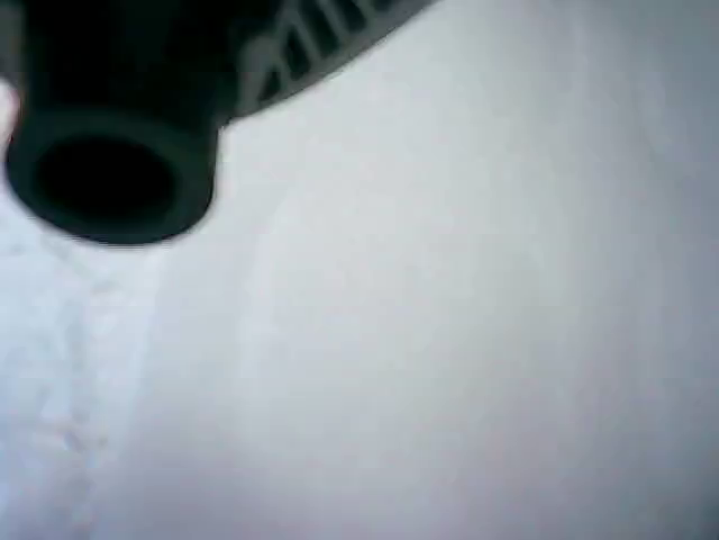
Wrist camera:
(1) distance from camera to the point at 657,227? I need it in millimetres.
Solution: ~187 millimetres
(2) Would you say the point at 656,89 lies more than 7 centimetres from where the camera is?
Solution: Yep
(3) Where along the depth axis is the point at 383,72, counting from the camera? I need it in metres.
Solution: ~0.17 metres
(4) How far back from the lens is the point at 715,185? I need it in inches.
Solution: ~7 inches
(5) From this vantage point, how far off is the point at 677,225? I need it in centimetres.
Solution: ~19 centimetres
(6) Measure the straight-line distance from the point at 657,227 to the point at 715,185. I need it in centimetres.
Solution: ~2 centimetres
